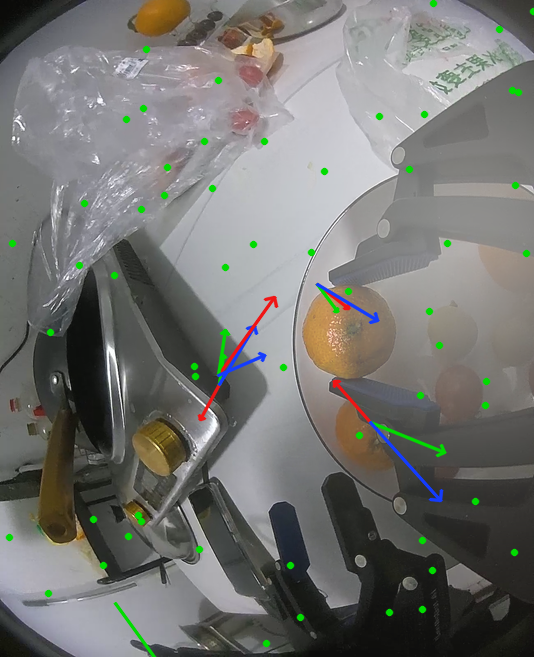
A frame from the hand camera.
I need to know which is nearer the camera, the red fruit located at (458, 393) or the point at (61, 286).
For the red fruit located at (458, 393) versus the point at (61, 286), closer to the camera is the red fruit located at (458, 393).
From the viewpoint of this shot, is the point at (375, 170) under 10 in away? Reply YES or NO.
YES
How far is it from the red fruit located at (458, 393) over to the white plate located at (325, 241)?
The actual distance between the red fruit located at (458, 393) and the white plate located at (325, 241) is close to 4 in.
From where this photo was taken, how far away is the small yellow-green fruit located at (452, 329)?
The small yellow-green fruit located at (452, 329) appears at a camera distance of 4 in.
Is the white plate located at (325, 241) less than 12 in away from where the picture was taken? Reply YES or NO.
YES
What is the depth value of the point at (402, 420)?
The point at (402, 420) appears at a camera distance of 3 in.
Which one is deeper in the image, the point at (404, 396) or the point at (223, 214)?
In terms of distance to the camera, between the point at (223, 214) and the point at (404, 396) the larger belongs to the point at (223, 214).
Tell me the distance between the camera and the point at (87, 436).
As far as I can tell, the point at (87, 436) is 11 in from the camera.
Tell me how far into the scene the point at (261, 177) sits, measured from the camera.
Relative to the camera, the point at (261, 177) sits at a depth of 8 in.
